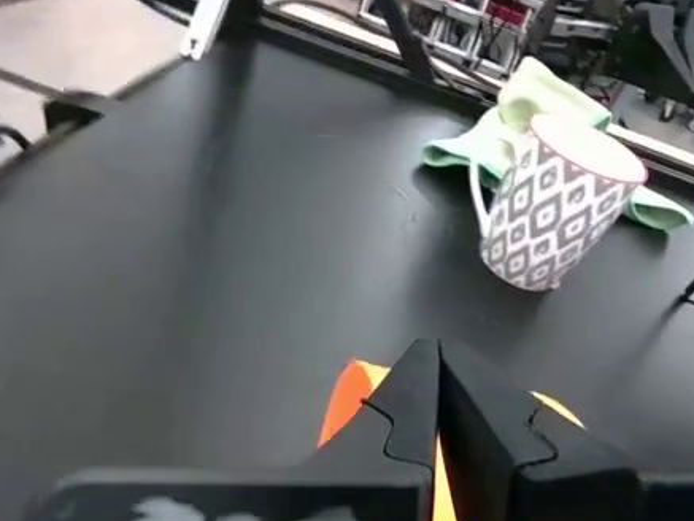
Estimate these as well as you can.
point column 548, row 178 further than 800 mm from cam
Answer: no
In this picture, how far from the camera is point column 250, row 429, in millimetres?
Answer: 232 mm
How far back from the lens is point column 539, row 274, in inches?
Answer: 14.1 in
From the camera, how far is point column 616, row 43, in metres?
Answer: 0.382 m
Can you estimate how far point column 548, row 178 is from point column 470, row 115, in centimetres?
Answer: 30.9 cm
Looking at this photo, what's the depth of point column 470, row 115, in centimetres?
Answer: 60.0 cm
